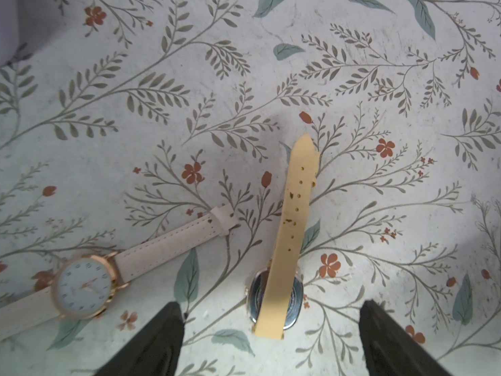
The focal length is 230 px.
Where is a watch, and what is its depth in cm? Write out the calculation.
Location: (86, 282)
Edges: (89, 254), (109, 302)
Size in the image = sqrt((109 - 89)^2 + (302 - 254)^2) = 52 px
Physical size ≈ 2.7 cm
Depth = focal length * physical size / size in the image = 230 * 2.7 / 52 = 11.9 cm
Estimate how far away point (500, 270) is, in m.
0.161
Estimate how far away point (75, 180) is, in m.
0.125
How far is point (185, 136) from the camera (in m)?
0.137
